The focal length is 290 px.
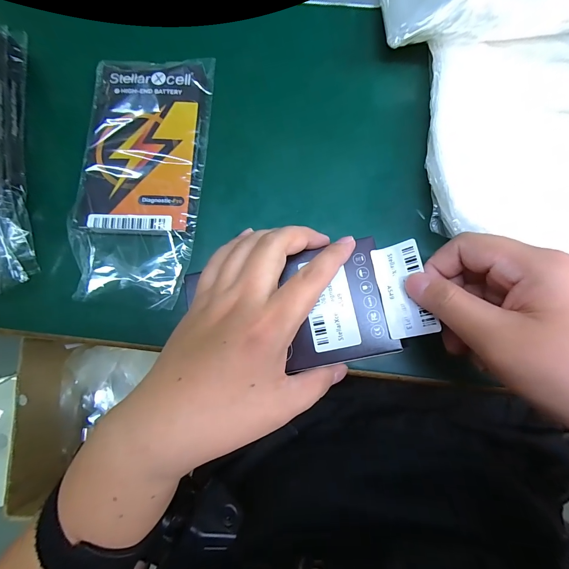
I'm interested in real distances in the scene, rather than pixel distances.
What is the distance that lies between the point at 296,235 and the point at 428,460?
0.777ft

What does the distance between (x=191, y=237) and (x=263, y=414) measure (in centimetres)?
12.5

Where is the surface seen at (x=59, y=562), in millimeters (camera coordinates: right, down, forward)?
(-124, 154, 160)

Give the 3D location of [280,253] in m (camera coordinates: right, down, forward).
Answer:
(-0.002, -0.018, 0.168)

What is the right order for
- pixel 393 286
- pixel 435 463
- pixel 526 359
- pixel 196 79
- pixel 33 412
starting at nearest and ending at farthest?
pixel 526 359
pixel 393 286
pixel 196 79
pixel 435 463
pixel 33 412

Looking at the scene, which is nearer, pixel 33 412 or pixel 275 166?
pixel 275 166

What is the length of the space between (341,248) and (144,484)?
15.9 centimetres

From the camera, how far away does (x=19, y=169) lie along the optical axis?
22.5 cm

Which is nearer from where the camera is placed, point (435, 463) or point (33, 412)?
point (435, 463)

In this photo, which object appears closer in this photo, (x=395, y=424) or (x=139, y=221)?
(x=139, y=221)

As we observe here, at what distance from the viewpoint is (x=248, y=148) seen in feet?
0.747

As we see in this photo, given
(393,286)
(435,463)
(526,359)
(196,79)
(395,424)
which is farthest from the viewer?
(395,424)

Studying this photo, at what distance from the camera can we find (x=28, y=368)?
63.0 cm

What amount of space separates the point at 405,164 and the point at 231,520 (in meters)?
0.274

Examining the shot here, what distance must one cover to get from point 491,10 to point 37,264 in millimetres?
369

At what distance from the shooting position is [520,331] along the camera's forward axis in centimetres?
13.1

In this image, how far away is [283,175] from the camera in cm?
22.6

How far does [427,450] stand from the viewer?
0.265 meters

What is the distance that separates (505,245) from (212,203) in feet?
0.599

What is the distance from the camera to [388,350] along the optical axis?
0.186 m

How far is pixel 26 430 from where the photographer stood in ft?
2.085

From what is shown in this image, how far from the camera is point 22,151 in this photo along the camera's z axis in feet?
0.756

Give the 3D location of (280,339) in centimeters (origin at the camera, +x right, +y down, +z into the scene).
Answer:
(-0.2, 2.8, 14.7)
